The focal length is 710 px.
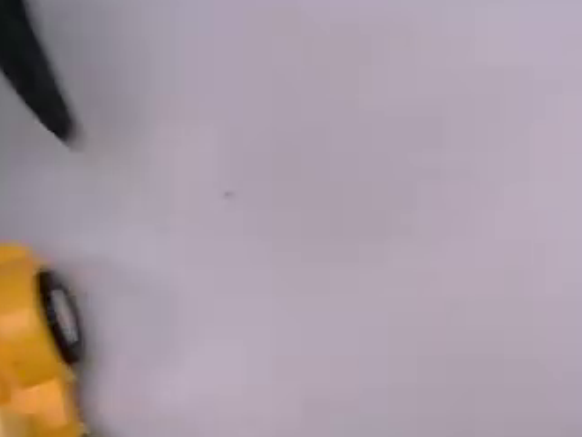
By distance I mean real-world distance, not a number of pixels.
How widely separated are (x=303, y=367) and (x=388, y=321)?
0.096 feet

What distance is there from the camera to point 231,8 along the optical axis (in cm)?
25.7

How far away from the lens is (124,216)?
228 millimetres

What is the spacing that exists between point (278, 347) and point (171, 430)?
0.038 m

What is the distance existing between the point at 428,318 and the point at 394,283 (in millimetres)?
15

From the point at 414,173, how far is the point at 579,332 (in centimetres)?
7.3

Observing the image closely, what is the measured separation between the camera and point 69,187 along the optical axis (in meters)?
0.232

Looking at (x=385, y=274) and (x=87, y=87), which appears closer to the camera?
(x=385, y=274)

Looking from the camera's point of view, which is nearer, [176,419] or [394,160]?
[176,419]

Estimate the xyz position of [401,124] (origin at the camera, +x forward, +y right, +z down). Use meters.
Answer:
(0.239, 0.038, -0.032)

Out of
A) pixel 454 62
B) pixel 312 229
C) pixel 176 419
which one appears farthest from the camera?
pixel 454 62

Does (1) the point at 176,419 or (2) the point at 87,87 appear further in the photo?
(2) the point at 87,87

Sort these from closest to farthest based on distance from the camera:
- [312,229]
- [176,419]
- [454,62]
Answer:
[176,419], [312,229], [454,62]

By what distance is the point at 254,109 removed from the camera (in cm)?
24.2

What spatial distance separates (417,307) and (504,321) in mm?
27

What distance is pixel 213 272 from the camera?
0.221m

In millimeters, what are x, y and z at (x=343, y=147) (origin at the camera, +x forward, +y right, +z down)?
(236, 18, -23)

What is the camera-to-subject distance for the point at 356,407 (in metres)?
0.205

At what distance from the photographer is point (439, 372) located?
208 mm

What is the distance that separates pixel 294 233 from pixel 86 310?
2.62 inches

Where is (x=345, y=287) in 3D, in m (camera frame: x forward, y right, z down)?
(0.219, 0.017, 0.021)

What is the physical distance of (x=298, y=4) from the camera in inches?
10.14

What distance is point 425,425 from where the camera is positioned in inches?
7.97
